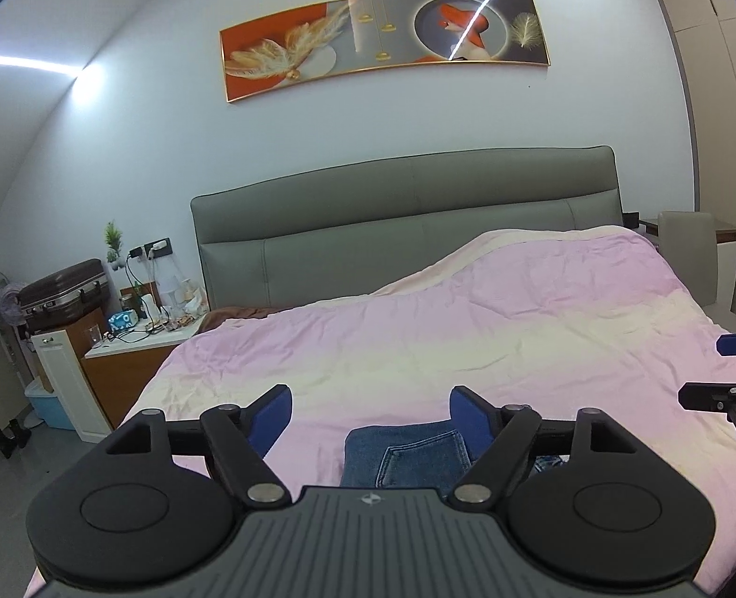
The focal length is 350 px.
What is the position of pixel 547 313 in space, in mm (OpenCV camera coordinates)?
(486, 38, 851)

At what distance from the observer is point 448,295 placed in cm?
103.3

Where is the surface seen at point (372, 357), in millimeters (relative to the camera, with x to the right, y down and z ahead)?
(10, 140, 825)

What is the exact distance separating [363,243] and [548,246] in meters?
0.667

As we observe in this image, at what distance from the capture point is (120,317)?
148.3 centimetres

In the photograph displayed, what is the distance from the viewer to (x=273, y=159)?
4.478 ft

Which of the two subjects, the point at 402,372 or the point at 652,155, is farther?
the point at 652,155

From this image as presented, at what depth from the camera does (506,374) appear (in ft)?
2.238

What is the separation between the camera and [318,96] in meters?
1.261

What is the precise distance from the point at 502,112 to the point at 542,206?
1.436 feet

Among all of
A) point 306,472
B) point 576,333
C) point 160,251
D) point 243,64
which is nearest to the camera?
point 306,472

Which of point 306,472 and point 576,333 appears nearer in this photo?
point 306,472

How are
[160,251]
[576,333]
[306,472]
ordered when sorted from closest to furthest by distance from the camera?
[306,472] < [576,333] < [160,251]

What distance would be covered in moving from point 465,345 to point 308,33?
1357 millimetres

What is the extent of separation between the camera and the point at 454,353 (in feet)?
2.581

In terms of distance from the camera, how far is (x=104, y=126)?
1311 mm

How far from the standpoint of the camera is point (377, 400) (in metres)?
0.685

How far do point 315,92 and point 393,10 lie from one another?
50.6 cm

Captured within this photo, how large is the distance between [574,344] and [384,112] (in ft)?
3.655

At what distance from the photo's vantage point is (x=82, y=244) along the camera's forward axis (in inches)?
60.62

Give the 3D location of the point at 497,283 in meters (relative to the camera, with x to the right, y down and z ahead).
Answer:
(0.390, -0.048, 0.999)

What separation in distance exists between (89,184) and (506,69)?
2201 mm

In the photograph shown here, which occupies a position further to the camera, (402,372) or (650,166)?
(650,166)
